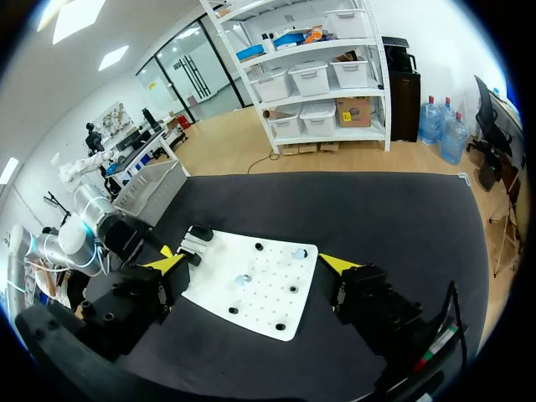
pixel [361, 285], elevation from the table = 19 centimetres
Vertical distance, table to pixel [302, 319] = 0 centimetres
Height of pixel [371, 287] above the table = 19 centimetres
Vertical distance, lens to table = 27 centimetres
